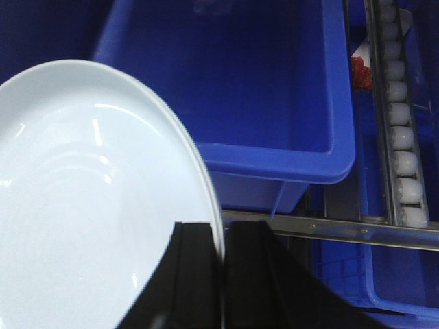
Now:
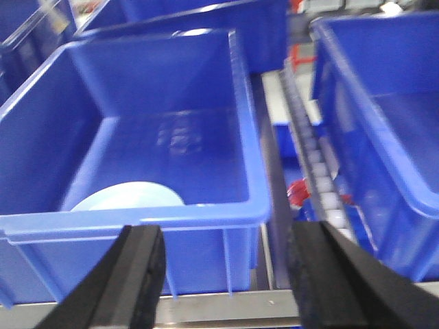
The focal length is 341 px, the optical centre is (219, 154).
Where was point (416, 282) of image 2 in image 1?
out of view
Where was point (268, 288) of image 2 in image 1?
[313, 213]
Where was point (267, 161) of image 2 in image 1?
hidden
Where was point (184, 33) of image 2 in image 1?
out of view
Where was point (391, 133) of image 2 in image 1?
out of view
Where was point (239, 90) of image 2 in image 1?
out of view
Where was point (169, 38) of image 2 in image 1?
out of view
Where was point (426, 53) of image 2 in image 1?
out of view
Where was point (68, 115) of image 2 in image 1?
out of view
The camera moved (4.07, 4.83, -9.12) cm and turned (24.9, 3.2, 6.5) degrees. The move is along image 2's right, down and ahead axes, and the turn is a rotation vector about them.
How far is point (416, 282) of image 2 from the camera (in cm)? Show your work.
Match in image 1: out of view, so can't triangulate
Estimated depth ≈ 39.6 cm
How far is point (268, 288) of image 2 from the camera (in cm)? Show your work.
Match in image 1: (313, 213)
Lens distortion: small
Without the rotation = (313, 213) rotated by (-24.9, -3.2, -6.5) degrees = (325, 374)
Disparity in y = 374 − 288 = 86 px
Pixels from centre = 374 − 154 = 220 px
Depth = (focal length × move down − pixels from centre × move ahead) / disparity = (341 × 4.83 − 220 × (-9.12)) / 86 = (1647.03 − (-2006.4)) / 86 = 3653.43 / 86 = 42.5 cm
